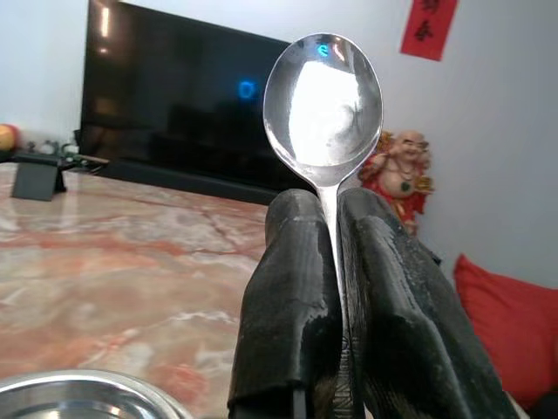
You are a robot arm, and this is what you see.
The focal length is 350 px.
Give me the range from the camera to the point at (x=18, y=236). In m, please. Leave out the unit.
0.491

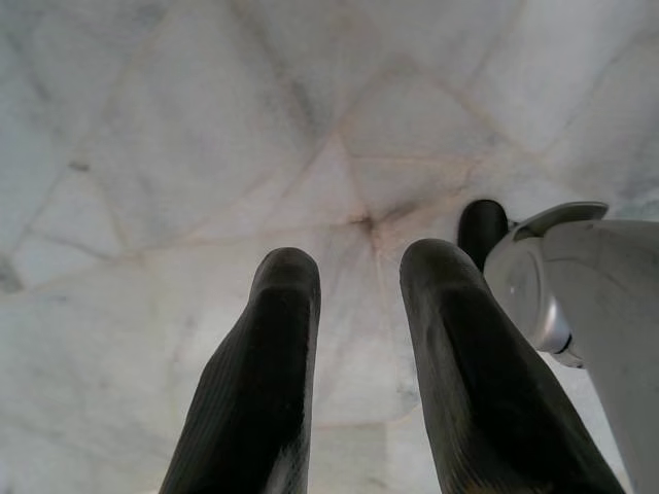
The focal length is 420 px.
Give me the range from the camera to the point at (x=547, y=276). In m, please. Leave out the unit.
0.285

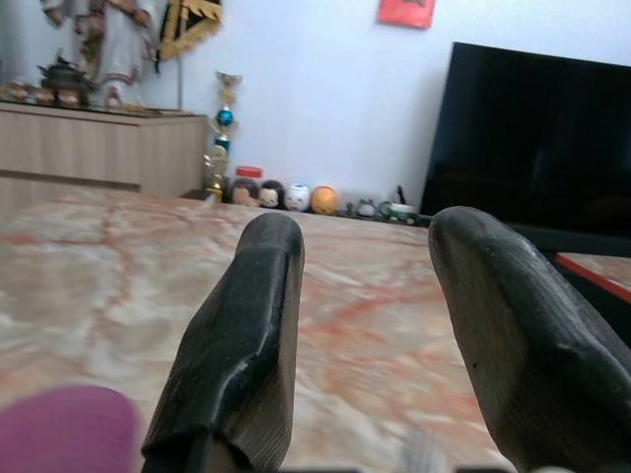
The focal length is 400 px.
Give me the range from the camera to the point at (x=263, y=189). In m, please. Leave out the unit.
1.543

